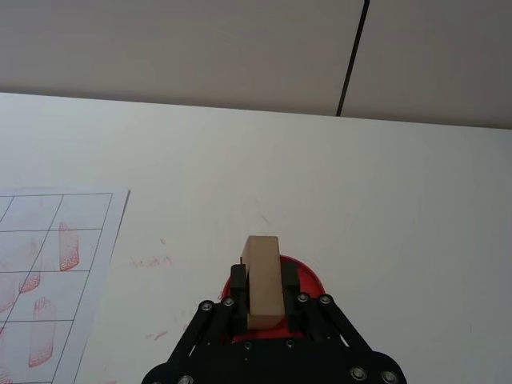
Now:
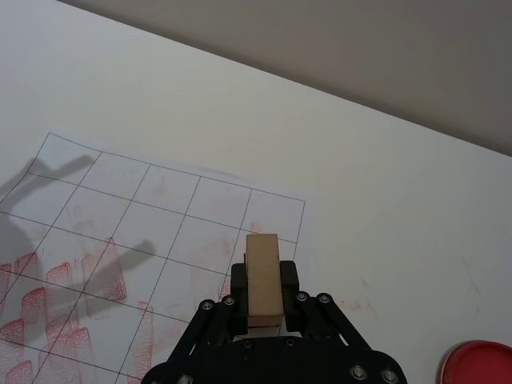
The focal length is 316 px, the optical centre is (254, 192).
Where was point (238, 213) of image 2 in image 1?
[47, 217]
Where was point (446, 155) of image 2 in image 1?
[241, 129]
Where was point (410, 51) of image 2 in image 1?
[183, 55]
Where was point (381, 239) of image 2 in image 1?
[181, 207]
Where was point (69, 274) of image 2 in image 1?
out of view
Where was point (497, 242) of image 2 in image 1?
[283, 185]
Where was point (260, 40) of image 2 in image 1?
[72, 75]
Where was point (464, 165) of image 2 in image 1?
[257, 133]
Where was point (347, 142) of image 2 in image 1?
[155, 139]
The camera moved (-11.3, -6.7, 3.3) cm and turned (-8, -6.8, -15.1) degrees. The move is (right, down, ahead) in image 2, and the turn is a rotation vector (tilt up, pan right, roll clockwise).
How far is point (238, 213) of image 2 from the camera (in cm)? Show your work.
In image 1: (47, 217)
Lens distortion: small
Corrected for the turn = (47, 217) rotated by (8, 6.8, 15.1) degrees = (101, 126)
Shift in x = 101 - 238 = -137 px
Pixels from centre = 101 - 254 = -153 px
Depth = (focal length × move right - pixels from centre × move ahead) / shift = (316 × (-11.3) - (-153) × 3.3) / (-137) = (-3570.8 - (-504.9)) / (-137) = -3065.9 / (-137) = 22.4 cm
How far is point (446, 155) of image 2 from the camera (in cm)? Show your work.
In image 1: (241, 129)
Lens distortion: small
Corrected for the turn = (241, 129) rotated by (8, 6.8, 15.1) degrees = (302, 85)
Shift in x = 302 - 446 = -144 px
Pixels from centre = 302 - 254 = 48 px
Depth = (focal length × move right - pixels from centre × move ahead) / shift = (316 × (-11.3) - 48 × 3.3) / (-144) = (-3570.8 - 158.4) / (-144) = -3729.2 / (-144) = 25.9 cm
